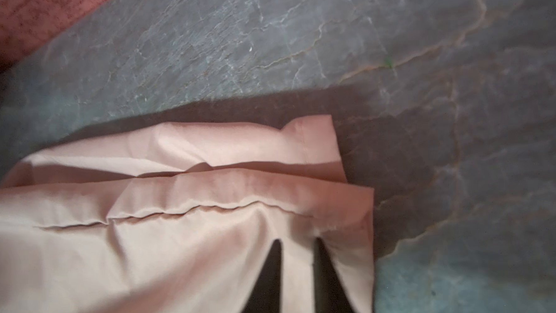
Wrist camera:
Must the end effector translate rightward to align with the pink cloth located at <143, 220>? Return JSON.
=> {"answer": false}
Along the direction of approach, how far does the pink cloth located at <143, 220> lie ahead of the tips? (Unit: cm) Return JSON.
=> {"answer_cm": 4.7}
